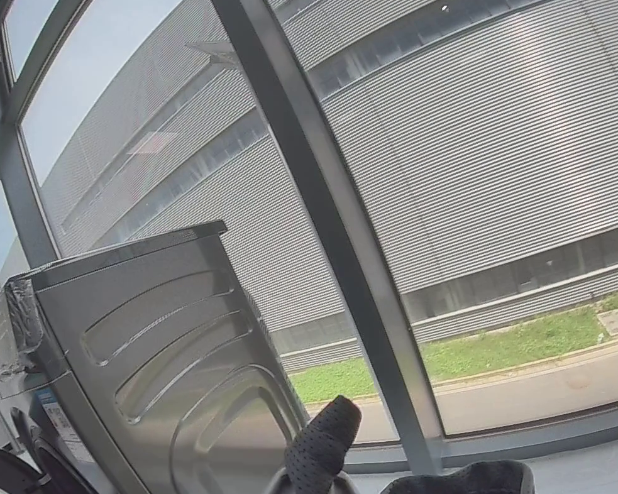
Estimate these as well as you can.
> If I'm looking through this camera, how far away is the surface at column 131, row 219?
112.7cm.
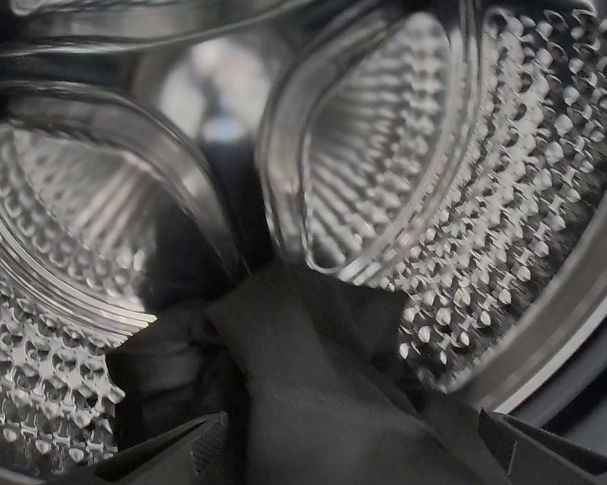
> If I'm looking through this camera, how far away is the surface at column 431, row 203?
27.9cm.
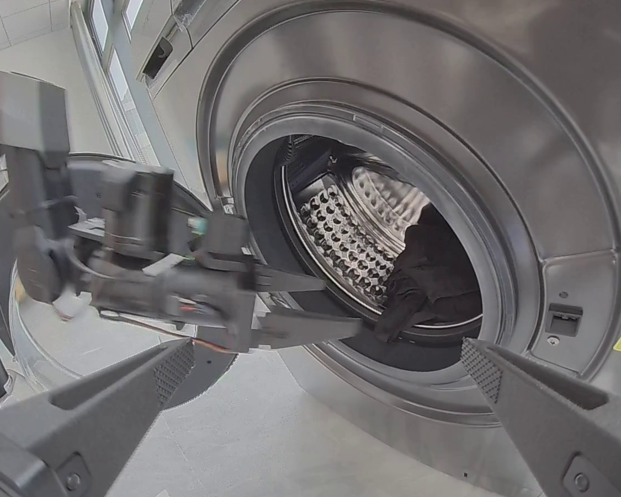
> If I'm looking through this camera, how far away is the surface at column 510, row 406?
7.2cm.
